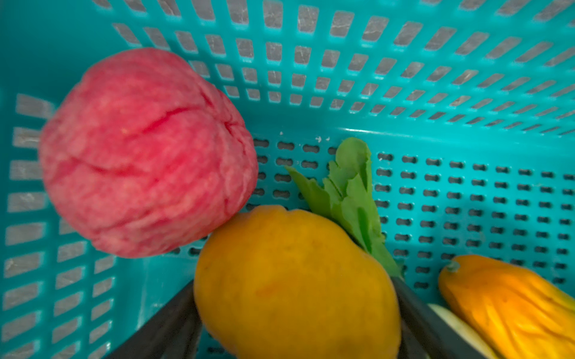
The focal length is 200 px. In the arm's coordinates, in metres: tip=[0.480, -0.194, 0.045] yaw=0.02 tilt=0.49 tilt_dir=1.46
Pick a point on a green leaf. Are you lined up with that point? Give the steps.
Green leaf: pixel (352, 186)
Going straight down, the gripper lands at: (286, 268)
Gap right in the image ≈ 0.035 m
Gap up in the image ≈ 0.046 m
Image right, in the arm's axes = (cos(yaw), sin(yaw)) = (cos(0.02), sin(0.02)) = (1.000, 0.020)
Image up, in the arm's axes = (-sin(yaw), cos(yaw)) = (-0.020, 1.000)
Move = gap right × image right + gap up × image up = 0.035 × (1.000, 0.020) + 0.046 × (-0.020, 1.000) = (0.034, 0.047) m
New position = tip + move = (0.480, -0.194) + (0.034, 0.047) = (0.514, -0.147) m
Distance to move = √(0.034² + 0.047²) = 0.058 m
Lined up (within 0.02 m)? 0.058 ≥ 0.02, so no
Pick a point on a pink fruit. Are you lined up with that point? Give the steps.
Pink fruit: pixel (146, 152)
Going straight down, the gripper lands at: (286, 268)
Gap right in the image ≈ -0.042 m
Gap up in the image ≈ 0.057 m
Image right, in the arm's axes = (cos(yaw), sin(yaw)) = (cos(0.02), sin(0.02)) = (1.000, 0.020)
Image up, in the arm's axes = (-sin(yaw), cos(yaw)) = (-0.020, 1.000)
Move = gap right × image right + gap up × image up = -0.042 × (1.000, 0.020) + 0.057 × (-0.020, 1.000) = (-0.043, 0.056) m
New position = tip + move = (0.480, -0.194) + (-0.043, 0.056) = (0.437, -0.138) m
Distance to move = √((-0.043)² + 0.056²) = 0.071 m
Lined up (within 0.02 m)? 0.071 ≥ 0.02, so no
